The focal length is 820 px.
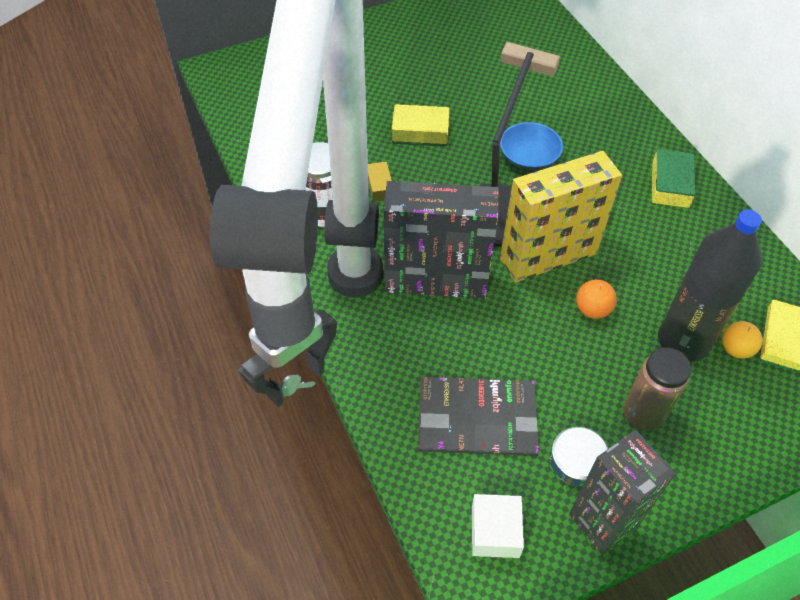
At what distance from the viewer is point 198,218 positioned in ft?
8.04

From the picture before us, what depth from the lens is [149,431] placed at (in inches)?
80.83

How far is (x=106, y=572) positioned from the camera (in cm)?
185.5

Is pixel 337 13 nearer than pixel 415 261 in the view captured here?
Yes

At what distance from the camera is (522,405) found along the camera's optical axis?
1291 mm

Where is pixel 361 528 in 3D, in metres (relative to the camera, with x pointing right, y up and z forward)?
(-0.090, -0.533, 1.914)

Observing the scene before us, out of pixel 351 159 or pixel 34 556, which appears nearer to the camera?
pixel 351 159

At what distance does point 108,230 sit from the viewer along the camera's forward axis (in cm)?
242.1

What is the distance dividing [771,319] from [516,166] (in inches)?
20.93

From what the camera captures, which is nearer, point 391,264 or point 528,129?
point 391,264

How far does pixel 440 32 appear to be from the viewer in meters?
1.83

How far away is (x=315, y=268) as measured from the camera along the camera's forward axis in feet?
4.77

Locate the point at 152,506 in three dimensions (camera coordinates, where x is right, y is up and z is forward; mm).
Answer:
(-585, -488, 1943)

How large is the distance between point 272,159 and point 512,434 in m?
0.70

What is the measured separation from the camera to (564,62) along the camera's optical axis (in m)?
1.77

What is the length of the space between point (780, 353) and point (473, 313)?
19.62 inches

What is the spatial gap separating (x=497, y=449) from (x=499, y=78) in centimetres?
85.7
